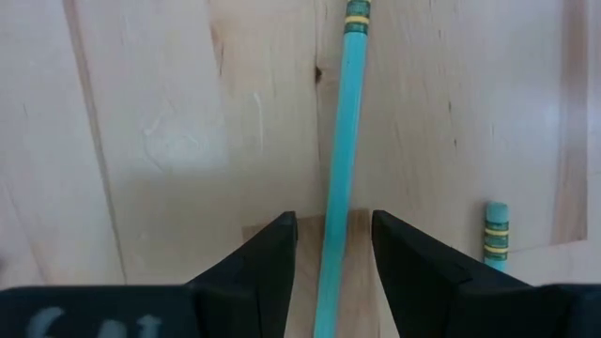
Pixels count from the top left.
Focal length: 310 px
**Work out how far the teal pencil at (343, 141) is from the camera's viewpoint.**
9.7 centimetres

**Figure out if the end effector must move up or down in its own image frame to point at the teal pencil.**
up

